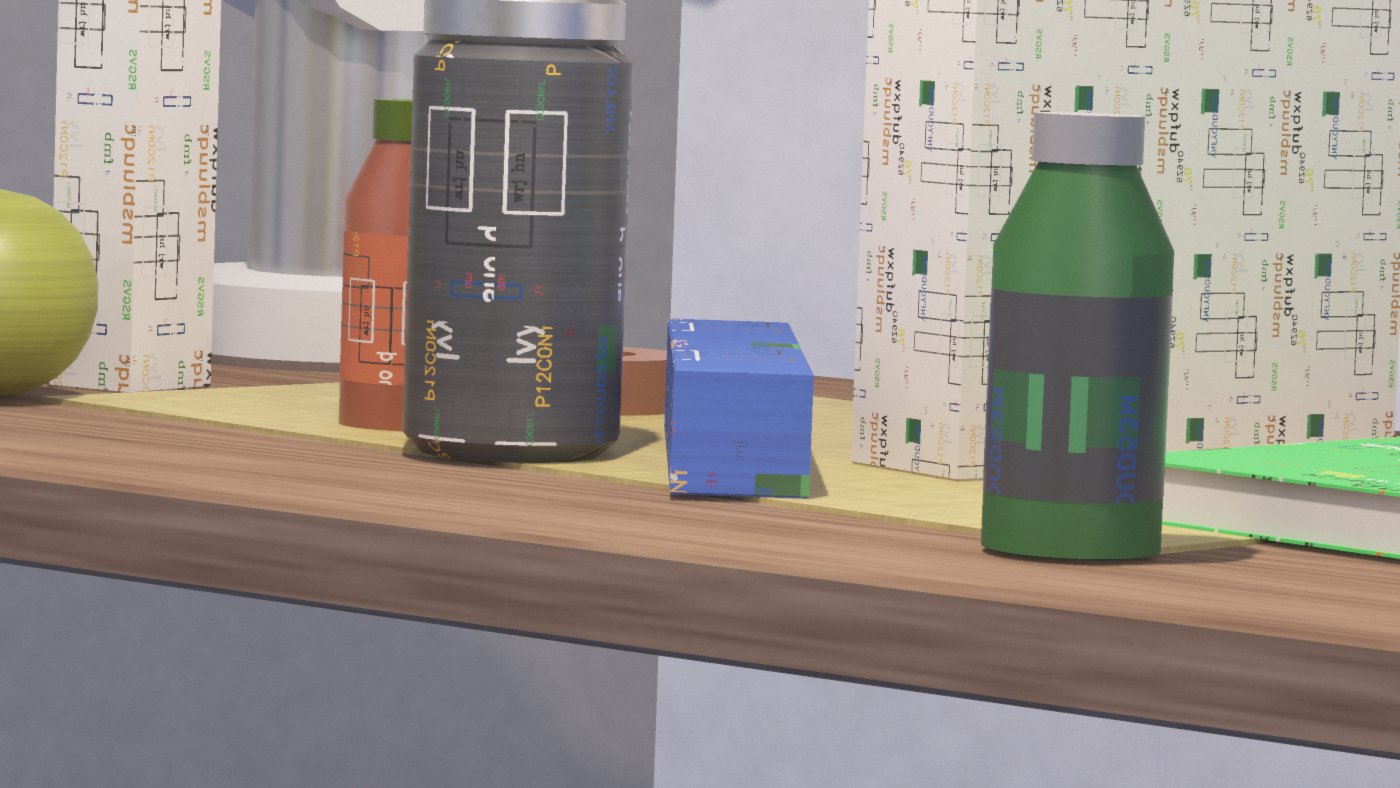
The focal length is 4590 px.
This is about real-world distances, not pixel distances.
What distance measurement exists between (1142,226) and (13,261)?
46.8 cm

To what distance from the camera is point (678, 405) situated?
134.1 cm

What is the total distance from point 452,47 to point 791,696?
757 mm

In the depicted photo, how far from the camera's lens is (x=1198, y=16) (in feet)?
4.754

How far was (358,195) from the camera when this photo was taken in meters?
1.506

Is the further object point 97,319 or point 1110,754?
point 1110,754

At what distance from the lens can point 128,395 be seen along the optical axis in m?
1.596

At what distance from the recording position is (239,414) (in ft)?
5.057

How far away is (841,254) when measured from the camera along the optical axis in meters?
2.089

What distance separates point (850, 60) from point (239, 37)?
2.182 metres

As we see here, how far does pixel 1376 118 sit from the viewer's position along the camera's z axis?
1.498m

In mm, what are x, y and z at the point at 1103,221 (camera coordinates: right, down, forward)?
(107, -46, 1220)

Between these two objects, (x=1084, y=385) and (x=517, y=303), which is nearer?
(x=1084, y=385)

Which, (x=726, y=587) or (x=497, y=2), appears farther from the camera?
(x=497, y=2)

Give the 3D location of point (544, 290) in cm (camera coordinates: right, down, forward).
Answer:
(-4.8, -3.2, 140.9)

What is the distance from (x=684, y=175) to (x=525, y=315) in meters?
0.736

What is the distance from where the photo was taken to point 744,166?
2118 mm
